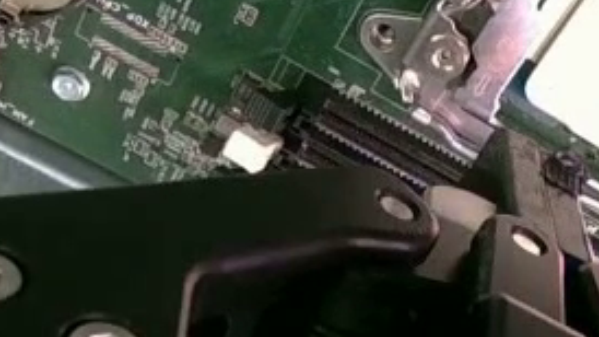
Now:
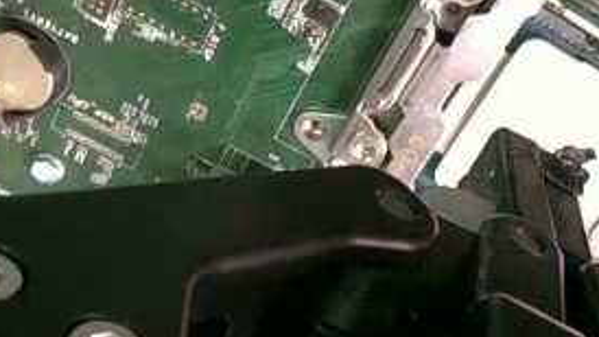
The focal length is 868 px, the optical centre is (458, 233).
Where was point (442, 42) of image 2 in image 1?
out of view
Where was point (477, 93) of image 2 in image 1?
out of view
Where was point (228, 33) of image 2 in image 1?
out of view
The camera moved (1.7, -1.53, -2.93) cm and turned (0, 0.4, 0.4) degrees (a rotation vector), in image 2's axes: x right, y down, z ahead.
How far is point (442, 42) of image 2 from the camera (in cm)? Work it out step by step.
Match in image 1: out of view, so can't triangulate
Depth ≈ 18.7 cm
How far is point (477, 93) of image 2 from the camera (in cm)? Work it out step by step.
Match in image 1: out of view, so can't triangulate
Depth ≈ 18.9 cm
